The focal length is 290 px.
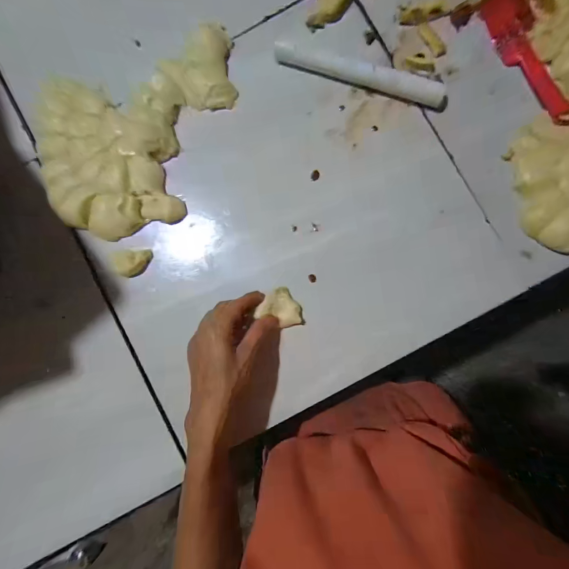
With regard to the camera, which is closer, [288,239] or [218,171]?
[218,171]

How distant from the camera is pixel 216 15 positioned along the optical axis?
628 mm

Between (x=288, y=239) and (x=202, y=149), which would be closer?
(x=202, y=149)

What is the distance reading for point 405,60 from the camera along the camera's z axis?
0.389m

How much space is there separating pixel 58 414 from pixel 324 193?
48.4 cm

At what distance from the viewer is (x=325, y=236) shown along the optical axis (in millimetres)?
462

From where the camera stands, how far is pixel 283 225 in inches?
18.16

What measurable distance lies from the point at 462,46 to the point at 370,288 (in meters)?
0.347

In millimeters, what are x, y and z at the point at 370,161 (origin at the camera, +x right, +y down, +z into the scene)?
(124, -179, 419)

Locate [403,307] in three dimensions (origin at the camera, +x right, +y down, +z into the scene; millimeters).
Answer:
(177, 34, 428)

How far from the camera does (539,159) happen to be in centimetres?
36.1

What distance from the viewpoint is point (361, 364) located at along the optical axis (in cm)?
43.5

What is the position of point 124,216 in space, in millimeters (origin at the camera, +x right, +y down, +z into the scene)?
(-214, -91, 386)

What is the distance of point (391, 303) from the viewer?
0.437 metres

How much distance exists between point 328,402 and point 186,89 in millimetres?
454

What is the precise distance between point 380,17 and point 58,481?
753 mm

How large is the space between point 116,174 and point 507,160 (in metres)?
0.509

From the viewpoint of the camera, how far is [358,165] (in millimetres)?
425

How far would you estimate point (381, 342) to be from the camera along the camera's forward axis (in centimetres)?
43.5

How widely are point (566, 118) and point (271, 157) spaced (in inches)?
14.70

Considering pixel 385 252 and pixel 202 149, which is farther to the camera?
pixel 385 252
